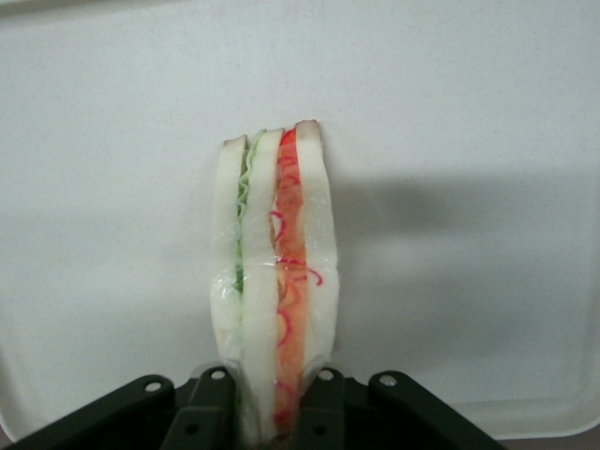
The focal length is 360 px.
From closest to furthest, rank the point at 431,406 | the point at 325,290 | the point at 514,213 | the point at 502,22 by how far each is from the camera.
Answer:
1. the point at 431,406
2. the point at 325,290
3. the point at 502,22
4. the point at 514,213

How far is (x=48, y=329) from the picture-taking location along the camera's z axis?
0.744 feet

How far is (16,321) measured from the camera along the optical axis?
0.226 meters

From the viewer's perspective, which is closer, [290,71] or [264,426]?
[264,426]

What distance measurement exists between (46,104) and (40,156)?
28mm

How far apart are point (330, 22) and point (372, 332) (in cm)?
16.6

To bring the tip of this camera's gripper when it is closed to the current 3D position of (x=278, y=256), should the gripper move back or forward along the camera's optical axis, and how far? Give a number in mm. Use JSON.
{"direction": "back", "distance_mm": 29}

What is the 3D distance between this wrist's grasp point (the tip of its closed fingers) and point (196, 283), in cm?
7.3

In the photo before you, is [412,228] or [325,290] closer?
[325,290]

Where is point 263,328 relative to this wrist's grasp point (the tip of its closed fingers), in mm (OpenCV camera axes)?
(-1, -19, -42)

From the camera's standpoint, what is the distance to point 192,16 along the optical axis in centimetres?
17.3

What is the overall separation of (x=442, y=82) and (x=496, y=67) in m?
0.025

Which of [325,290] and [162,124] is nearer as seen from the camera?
[325,290]

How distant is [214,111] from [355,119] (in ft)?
0.235

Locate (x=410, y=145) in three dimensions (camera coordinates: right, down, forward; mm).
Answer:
(54, -42, 183)

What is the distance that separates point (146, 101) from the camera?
0.606 ft

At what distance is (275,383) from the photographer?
11.4cm

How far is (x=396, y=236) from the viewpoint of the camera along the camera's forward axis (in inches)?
7.73

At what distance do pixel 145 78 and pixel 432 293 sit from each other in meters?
0.190

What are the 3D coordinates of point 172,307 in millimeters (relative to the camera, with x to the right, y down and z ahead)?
(-78, 46, 217)

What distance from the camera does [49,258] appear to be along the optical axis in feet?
0.698

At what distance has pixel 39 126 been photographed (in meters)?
0.191

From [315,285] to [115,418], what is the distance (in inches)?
2.78

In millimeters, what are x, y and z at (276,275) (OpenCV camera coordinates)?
(-9, 16, 131)

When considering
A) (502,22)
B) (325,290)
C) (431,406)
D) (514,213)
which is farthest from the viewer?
(514,213)

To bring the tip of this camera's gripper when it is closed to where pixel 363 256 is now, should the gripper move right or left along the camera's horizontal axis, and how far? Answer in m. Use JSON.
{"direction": "right", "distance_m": 0.046}

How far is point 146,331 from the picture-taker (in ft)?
0.732
